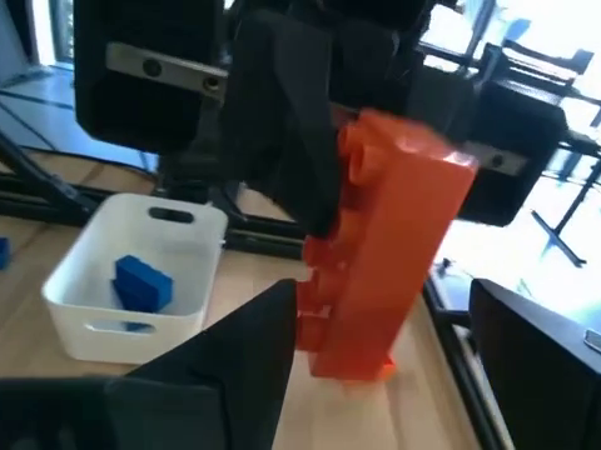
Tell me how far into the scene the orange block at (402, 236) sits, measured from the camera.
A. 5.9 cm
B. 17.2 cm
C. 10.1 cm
C
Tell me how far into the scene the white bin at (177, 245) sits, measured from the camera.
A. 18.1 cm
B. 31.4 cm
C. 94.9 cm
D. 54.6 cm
D
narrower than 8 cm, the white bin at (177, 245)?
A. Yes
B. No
B
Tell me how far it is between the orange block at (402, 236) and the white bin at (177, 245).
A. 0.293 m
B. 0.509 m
B
